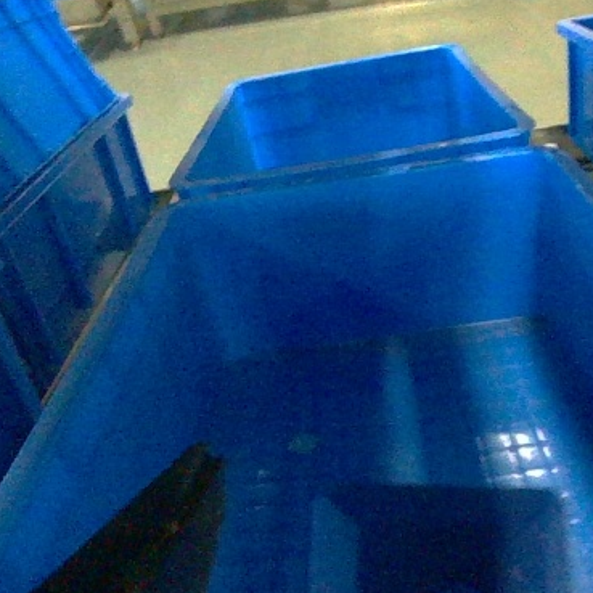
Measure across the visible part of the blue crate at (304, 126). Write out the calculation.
Physical size ≈ 32.1 cm
Endpoints: (192, 147), (500, 91)
Size in pixels = √((500 - 192)² + (147 - 91)²) = 313 px
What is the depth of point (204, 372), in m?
0.521
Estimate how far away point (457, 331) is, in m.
0.568
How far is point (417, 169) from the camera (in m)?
0.524
